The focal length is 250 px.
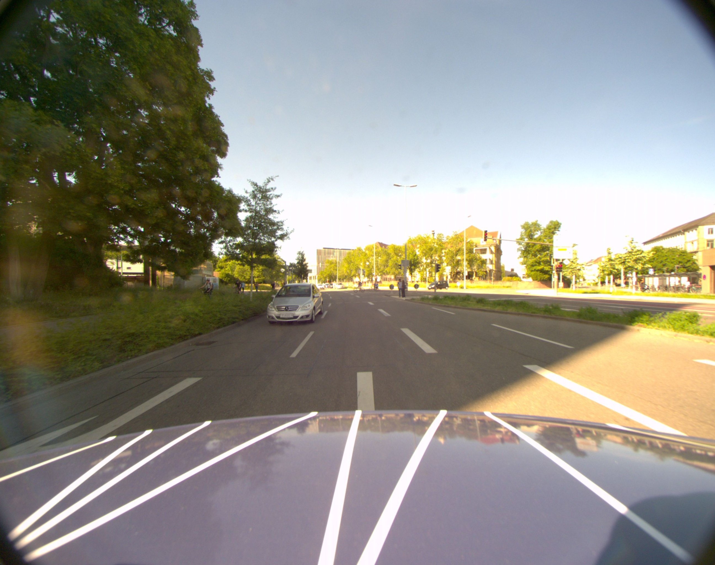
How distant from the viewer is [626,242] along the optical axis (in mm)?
24066

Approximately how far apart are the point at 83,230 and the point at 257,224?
7.14 meters

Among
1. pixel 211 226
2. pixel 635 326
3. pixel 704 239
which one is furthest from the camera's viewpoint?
pixel 704 239

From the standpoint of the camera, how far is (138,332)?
18.9ft

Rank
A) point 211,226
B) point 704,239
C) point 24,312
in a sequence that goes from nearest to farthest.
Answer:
point 24,312 → point 211,226 → point 704,239

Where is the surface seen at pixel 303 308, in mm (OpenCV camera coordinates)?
(-2076, 884, 9481)

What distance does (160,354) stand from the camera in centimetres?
590

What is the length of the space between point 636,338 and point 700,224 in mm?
121526

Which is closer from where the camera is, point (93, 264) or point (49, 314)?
point (49, 314)

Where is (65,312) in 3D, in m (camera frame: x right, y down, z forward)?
(-12.73, 1.18, 10.90)

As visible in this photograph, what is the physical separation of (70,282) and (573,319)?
102 ft

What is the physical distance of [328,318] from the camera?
11914 mm

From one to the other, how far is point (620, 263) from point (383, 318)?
28.1 meters

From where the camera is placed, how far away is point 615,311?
12.5 metres

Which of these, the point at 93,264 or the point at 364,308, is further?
the point at 93,264

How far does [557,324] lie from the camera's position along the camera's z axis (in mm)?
8555

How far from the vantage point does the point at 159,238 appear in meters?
14.5

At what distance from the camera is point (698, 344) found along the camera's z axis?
18.4ft

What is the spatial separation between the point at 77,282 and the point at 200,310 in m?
19.7

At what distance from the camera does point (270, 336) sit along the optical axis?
829 cm

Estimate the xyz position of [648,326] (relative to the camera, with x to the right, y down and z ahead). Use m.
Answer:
(8.62, 1.21, 7.47)

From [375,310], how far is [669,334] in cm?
1047

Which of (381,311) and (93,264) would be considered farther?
(93,264)
